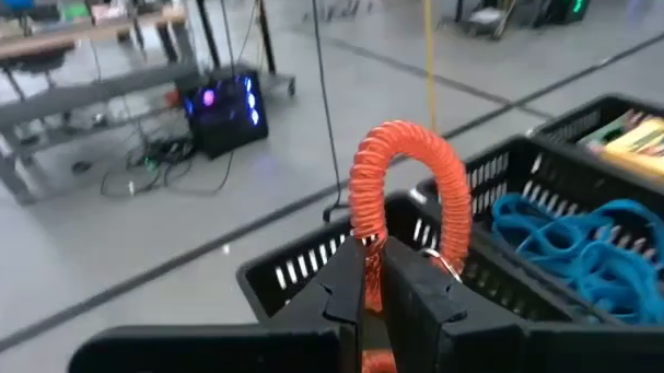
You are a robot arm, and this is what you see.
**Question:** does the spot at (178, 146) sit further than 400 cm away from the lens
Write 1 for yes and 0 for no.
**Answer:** 0

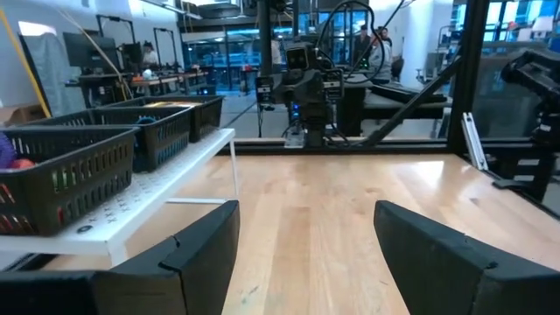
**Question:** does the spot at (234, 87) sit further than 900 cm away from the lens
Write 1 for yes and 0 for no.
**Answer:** 0

